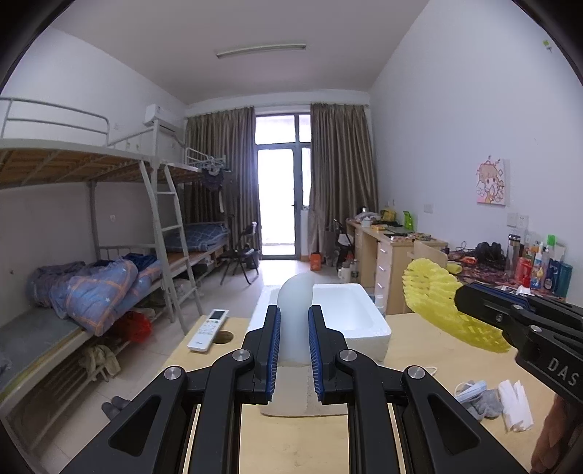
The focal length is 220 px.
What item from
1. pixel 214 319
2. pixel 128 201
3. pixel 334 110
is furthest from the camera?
pixel 334 110

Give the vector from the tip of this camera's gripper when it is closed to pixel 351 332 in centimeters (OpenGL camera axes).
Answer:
(7.0, -5.8, -12.0)

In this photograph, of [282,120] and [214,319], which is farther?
[282,120]

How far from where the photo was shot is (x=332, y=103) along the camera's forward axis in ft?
10.56

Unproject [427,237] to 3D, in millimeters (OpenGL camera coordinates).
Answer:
(1209, 149, -1754)

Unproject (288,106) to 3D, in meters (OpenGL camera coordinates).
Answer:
(-0.075, 2.580, -3.311)

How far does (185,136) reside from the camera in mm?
3399

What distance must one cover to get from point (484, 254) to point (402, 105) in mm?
2124

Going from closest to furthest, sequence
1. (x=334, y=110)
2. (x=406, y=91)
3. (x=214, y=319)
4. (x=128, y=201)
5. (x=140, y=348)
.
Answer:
(x=214, y=319), (x=140, y=348), (x=406, y=91), (x=128, y=201), (x=334, y=110)

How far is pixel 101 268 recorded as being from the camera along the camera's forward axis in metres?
1.27

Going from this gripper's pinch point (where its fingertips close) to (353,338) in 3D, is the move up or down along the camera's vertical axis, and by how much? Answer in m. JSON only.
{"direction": "down", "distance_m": 0.061}

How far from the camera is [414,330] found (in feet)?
1.61

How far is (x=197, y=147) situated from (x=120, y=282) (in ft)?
10.56

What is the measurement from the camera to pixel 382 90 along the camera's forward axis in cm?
251.5

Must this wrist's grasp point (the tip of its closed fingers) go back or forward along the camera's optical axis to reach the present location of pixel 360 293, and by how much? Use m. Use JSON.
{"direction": "forward", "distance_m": 0.232}

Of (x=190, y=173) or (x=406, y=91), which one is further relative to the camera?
(x=190, y=173)

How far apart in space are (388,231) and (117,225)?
3.14 m

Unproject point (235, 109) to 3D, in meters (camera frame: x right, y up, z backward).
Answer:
(-1.004, 2.535, -3.269)

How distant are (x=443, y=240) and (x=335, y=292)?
1.80 meters

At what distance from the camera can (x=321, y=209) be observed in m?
3.54

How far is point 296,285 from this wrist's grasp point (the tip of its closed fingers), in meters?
0.02

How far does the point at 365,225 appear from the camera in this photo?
8.514 ft

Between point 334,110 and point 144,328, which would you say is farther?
point 334,110

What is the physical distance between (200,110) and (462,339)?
4.60 meters

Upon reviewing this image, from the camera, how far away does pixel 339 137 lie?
3309mm

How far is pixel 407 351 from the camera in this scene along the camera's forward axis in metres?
0.42

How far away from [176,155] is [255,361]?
4203 mm
